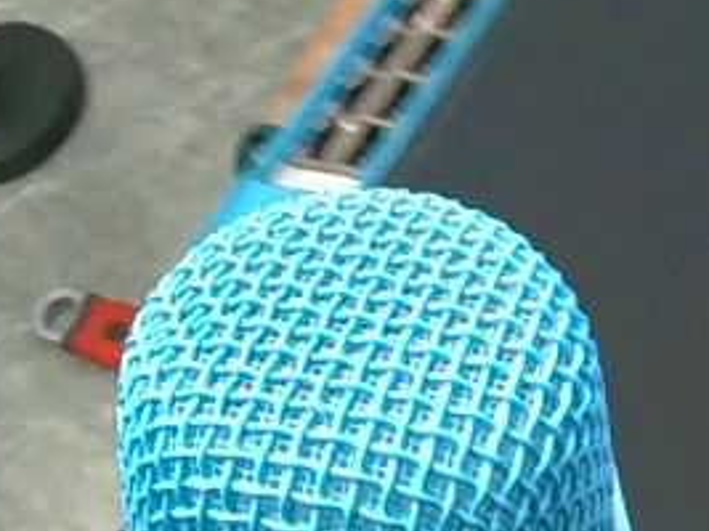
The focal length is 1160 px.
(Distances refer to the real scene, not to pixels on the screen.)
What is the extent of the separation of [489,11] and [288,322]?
18.9 cm

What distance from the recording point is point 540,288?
9.6 centimetres

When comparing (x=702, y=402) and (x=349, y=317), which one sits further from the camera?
(x=702, y=402)

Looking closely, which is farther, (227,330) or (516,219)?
(516,219)

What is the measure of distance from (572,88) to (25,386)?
404 mm

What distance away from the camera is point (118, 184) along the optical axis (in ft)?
2.166

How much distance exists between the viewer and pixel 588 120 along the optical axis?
0.980 feet

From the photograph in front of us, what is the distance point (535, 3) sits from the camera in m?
0.277

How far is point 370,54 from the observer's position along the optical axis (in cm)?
28.7

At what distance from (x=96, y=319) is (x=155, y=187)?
9.0cm

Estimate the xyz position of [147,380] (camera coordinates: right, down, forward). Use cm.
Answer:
(-1.7, 1.0, 9.8)

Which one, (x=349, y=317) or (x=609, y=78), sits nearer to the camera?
(x=349, y=317)

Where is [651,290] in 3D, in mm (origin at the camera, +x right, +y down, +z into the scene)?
(87, 8, 334)

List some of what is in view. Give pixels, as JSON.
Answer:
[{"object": "bright blue mesh-headed microphone", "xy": [359, 463]}]

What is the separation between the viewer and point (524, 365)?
0.091m

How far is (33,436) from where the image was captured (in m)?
0.593

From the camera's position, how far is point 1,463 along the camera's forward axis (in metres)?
0.590

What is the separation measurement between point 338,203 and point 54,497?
1.663 ft
